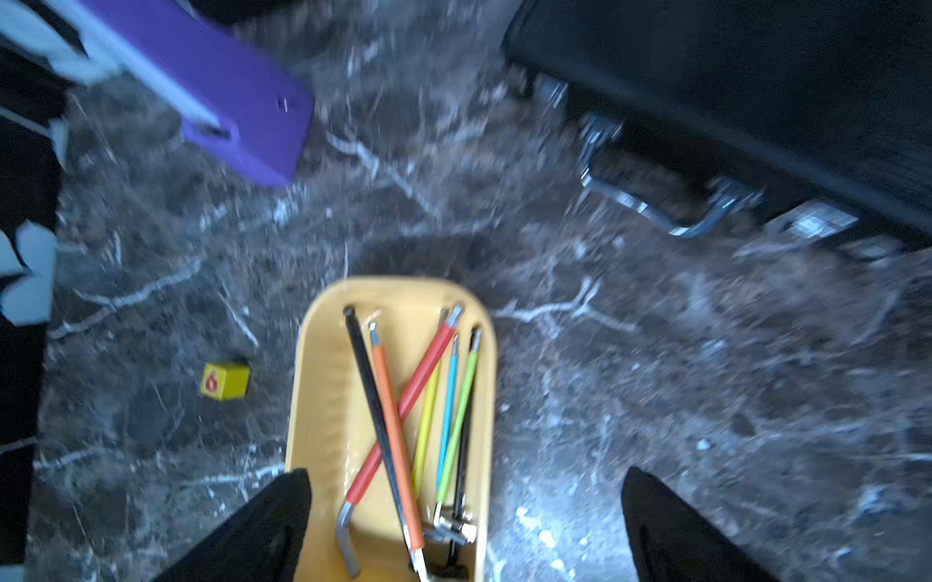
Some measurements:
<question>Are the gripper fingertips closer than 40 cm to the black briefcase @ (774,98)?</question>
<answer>yes</answer>
